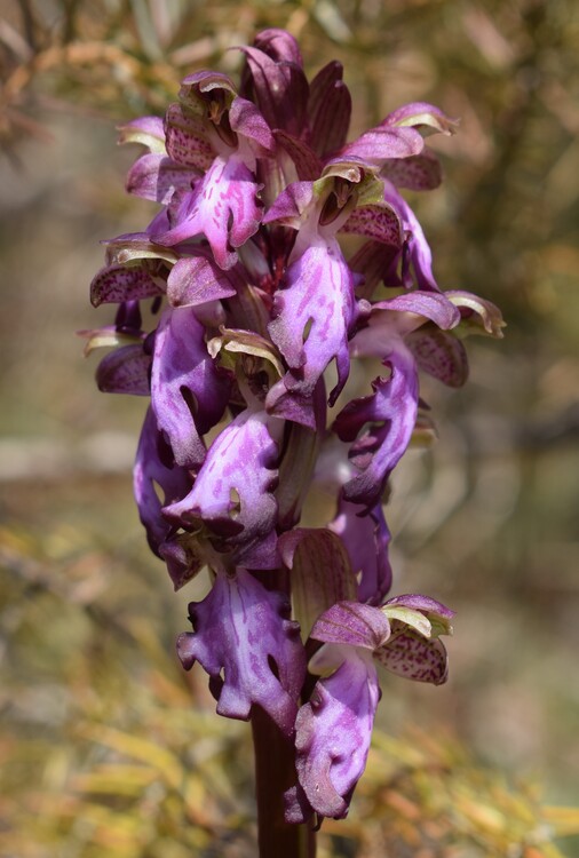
Q1. Give me the longest visible dimension of the individual orchid floret near [358, 690]. Answer in millimetres.
A1. 35

Q2. what length is the purple orchid flower near [278, 395]
Answer in millimetres.
A2. 116

Q3. The purple orchid flower near [278, 395] — depth? Answer in millimetres.
A3. 204

